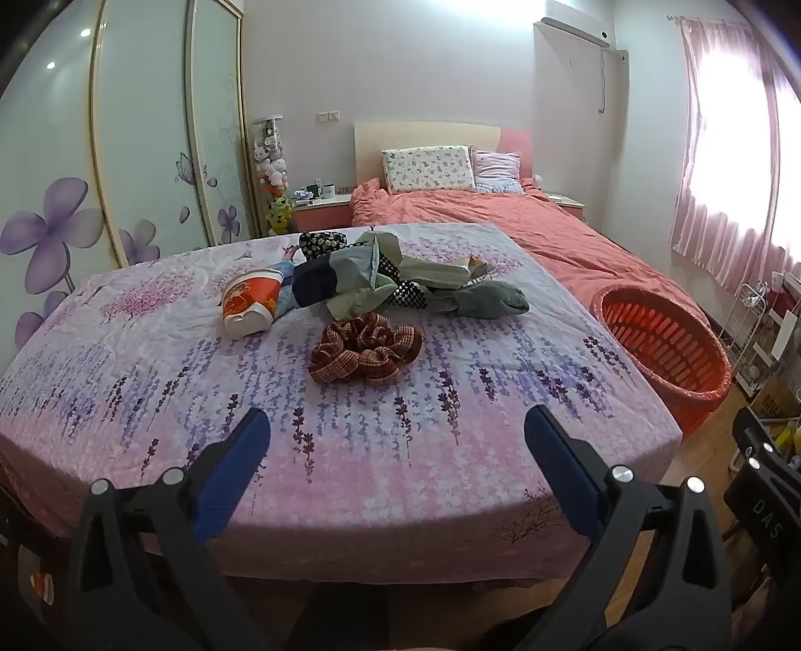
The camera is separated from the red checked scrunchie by 27.6 cm.
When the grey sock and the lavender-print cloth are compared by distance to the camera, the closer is the lavender-print cloth.
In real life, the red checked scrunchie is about 9.5 cm long.
